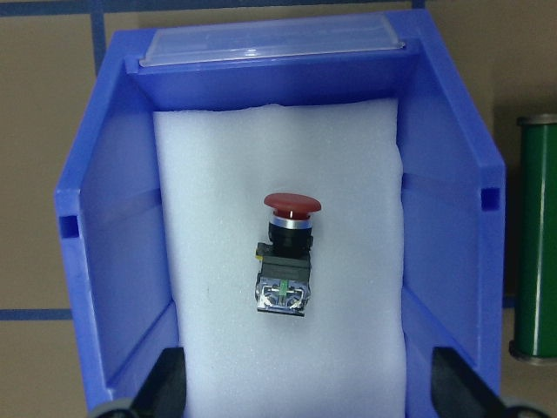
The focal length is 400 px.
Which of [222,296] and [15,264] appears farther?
[15,264]

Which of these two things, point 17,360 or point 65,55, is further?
point 17,360

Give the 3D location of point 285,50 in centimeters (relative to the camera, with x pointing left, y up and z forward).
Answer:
(-0.3, 9.6, 24.2)

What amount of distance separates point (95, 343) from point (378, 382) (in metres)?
0.211

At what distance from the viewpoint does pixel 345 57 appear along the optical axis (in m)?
0.240

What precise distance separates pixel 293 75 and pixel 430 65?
8.0 centimetres

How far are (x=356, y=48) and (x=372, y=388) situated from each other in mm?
245

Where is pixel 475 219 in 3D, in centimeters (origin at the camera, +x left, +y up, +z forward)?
(-9.2, -0.4, 19.0)

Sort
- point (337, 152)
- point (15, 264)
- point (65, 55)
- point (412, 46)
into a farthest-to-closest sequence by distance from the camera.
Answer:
1. point (15, 264)
2. point (65, 55)
3. point (337, 152)
4. point (412, 46)

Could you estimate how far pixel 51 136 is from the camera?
12.27 inches

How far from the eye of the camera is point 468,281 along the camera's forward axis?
201mm

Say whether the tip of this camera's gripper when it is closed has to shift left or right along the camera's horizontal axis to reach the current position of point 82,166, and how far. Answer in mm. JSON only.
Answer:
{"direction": "left", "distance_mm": 108}

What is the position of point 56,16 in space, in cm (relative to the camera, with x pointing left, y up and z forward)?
(16.7, 14.5, 29.9)

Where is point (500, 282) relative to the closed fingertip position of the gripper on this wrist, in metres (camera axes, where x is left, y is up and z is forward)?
(-0.091, 0.024, 0.030)

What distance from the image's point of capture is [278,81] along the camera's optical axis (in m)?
0.258

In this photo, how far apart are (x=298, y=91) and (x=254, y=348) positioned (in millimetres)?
189

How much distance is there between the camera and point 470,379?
0.120 m

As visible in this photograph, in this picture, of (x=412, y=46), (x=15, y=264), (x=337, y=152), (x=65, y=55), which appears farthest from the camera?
(x=15, y=264)

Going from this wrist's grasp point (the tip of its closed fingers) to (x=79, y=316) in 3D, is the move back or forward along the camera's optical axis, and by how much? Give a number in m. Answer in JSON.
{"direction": "forward", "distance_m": 0.032}

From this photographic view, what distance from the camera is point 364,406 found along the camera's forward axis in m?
0.312

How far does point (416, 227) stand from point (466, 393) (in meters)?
0.158

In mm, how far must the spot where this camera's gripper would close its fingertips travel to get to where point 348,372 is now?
166

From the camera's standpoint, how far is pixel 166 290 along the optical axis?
11.37 inches

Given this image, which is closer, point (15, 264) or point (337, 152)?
point (337, 152)

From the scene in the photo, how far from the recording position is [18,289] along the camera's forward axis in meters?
0.331

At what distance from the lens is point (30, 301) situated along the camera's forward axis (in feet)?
1.092

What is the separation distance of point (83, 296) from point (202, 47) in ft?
0.516
